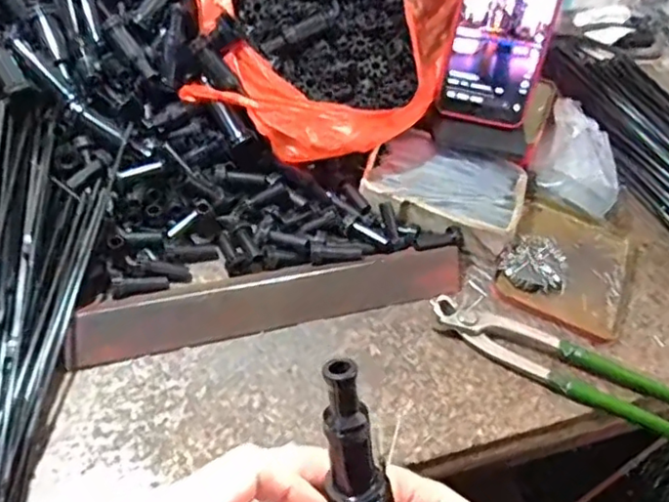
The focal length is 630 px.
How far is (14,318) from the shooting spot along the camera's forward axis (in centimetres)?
38.7

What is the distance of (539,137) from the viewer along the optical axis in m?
0.565

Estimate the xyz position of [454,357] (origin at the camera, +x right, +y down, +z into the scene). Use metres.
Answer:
(0.087, 0.077, 0.458)

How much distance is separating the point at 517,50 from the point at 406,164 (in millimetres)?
127

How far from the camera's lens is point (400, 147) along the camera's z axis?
54.1 cm

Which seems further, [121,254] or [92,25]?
[92,25]

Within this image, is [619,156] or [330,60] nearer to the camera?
[330,60]

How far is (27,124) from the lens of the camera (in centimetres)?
46.1

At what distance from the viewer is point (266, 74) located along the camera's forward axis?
0.499 meters

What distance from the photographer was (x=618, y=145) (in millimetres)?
591

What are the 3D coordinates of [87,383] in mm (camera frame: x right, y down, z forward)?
(-160, 86, 408)

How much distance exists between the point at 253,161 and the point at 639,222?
13.69 inches

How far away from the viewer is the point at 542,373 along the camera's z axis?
452 millimetres

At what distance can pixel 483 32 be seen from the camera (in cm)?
50.4

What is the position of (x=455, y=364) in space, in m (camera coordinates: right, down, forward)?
(0.087, 0.082, 0.455)

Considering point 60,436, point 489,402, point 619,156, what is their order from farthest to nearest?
point 619,156 → point 489,402 → point 60,436

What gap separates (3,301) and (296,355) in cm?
19.0

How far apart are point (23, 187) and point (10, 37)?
125mm

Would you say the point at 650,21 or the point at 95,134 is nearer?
the point at 95,134

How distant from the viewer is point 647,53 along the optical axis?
0.749 metres

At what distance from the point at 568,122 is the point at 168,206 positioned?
357mm

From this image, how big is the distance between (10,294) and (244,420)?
166mm

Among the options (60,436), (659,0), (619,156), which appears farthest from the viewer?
(659,0)
